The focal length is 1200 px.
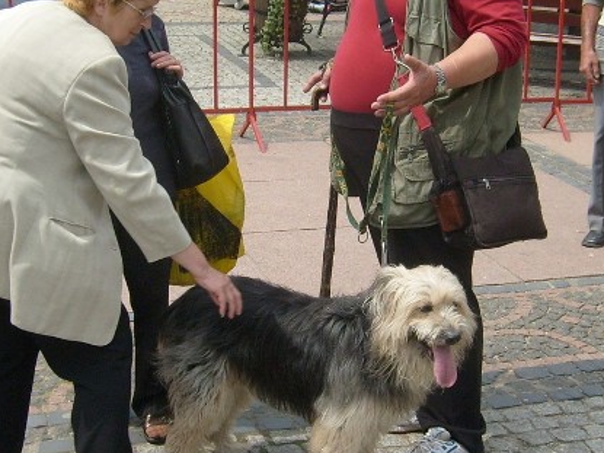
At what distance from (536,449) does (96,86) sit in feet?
7.18

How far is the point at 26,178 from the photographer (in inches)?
128

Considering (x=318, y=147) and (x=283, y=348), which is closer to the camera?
(x=283, y=348)

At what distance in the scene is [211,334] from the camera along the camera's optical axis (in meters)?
3.92

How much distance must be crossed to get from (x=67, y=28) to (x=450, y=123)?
1.30 metres

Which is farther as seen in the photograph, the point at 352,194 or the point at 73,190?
the point at 352,194

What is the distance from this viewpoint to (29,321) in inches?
130

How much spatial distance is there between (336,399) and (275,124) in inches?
237

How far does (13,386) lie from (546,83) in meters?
8.88

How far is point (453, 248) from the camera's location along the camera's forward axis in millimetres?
4058

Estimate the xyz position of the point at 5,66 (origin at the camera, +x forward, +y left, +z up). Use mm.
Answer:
(3206, 787, 425)

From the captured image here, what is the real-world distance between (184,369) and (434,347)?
0.90 meters

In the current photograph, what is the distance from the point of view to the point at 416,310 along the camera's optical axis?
3.48 meters

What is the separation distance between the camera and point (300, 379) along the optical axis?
3.77 m

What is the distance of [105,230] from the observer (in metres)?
3.40

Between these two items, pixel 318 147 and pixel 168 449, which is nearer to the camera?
pixel 168 449

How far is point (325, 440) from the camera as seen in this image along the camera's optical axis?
12.2ft

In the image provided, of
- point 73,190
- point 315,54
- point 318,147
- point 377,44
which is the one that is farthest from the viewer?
point 315,54

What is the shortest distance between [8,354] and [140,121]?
93 cm

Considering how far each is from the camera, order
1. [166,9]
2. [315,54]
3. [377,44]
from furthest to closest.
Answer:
[166,9]
[315,54]
[377,44]

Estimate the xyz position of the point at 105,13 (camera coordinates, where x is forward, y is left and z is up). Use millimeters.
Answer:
(3330, 542, 587)

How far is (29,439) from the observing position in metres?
4.40

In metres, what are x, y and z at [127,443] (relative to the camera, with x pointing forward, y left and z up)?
(3.65, 0.53, -0.65)
